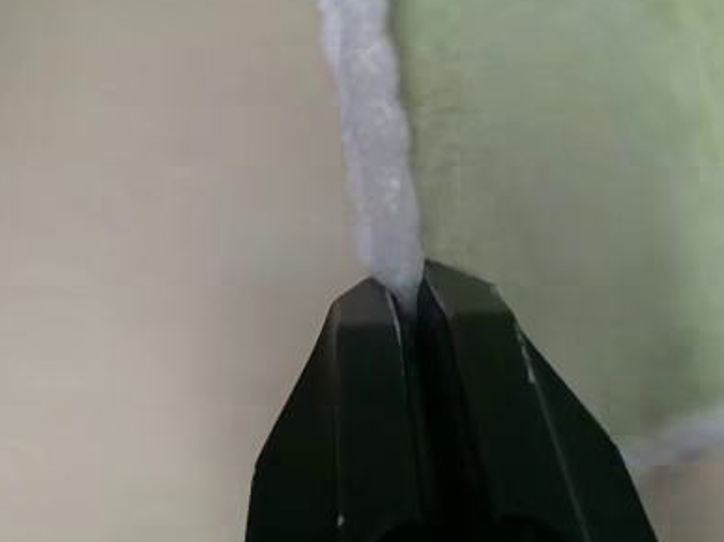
1. What's the 3D distance the point at (88,524) to the point at (395,410) in metres?
Measured in 3D, the distance from the point at (88,524) to the point at (395,410) is 0.076 m.
2. What's the 3D distance the point at (120,333) to the point at (356,309) in metres?
Measured in 3D, the distance from the point at (120,333) to the point at (356,309) is 0.058 m.
3. What's the 3D distance the point at (182,184) to the point at (378,427) in metres?
Measured in 3D, the distance from the point at (182,184) to the point at (378,427) is 0.073 m.
4. How far is the point at (356,309) from me, looking through this camera in metres?
In camera coordinates, the point at (356,309) has a depth of 0.083 m.
5. I'd like the distance from the camera to the point at (378,427). (Unit: metres)
From the lens, the point at (378,427) is about 0.065 m away.
6. the depth at the point at (395,410) in metres?
The point at (395,410) sits 0.067 m from the camera.
7. how far away is the point at (120,333) from the camera in this shot
(Unit: metres)
From the lens, the point at (120,333) is about 0.124 m away.
